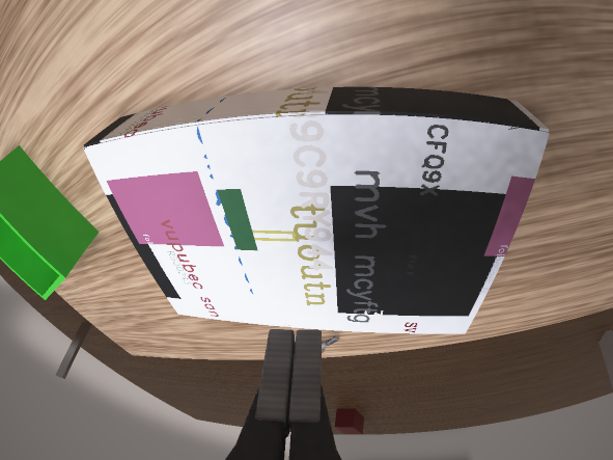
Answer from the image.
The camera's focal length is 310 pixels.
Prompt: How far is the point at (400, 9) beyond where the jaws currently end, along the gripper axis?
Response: 0.056 meters.

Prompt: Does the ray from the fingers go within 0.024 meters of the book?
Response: No.

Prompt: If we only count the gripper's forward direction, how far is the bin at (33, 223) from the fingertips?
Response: 0.068 meters.

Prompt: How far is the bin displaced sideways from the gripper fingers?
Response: 0.204 meters left.

